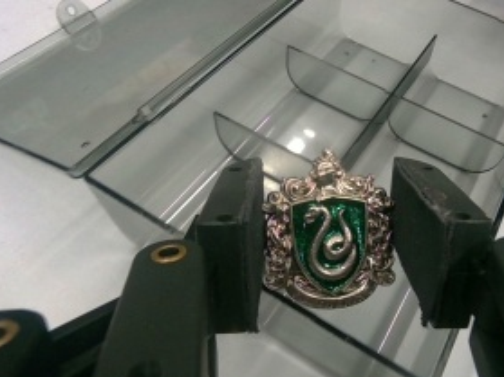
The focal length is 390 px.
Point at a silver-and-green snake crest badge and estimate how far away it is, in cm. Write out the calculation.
Pixel: (329, 258)
Edges: (328, 152), (328, 307)
Span in the image = 307 - 152 = 155 px
Physical span ≈ 4.1 cm
Distance from the camera = focal length × physical span / span in the image = 390 × 4.1 / 155 = 10.3 cm
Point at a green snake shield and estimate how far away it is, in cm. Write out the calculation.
Pixel: (329, 220)
Edges: (329, 199), (329, 291)
Span in the image = 291 - 199 = 92 px
Physical span ≈ 2.2 cm
Distance from the camera = focal length × physical span / span in the image = 390 × 2.2 / 92 = 9.3 cm
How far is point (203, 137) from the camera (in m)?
0.185
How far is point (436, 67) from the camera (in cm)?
23.8
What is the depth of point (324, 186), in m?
0.097
